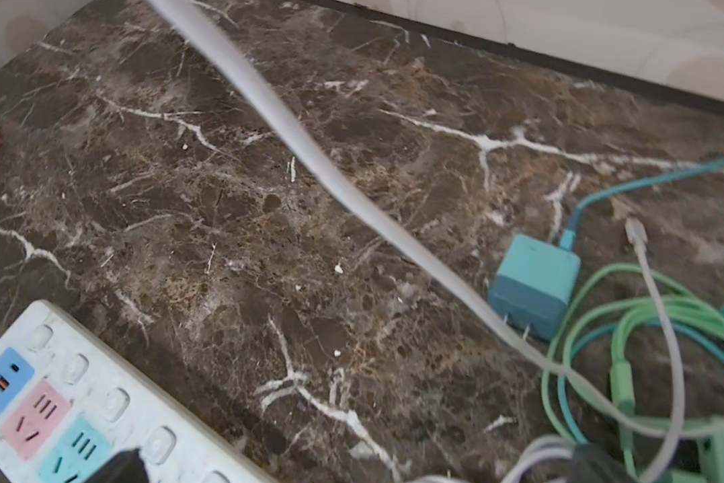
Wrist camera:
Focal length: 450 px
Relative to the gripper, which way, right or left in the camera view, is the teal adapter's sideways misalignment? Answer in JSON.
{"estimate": "right"}
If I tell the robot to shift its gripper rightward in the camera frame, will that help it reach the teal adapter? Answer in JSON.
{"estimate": "yes"}
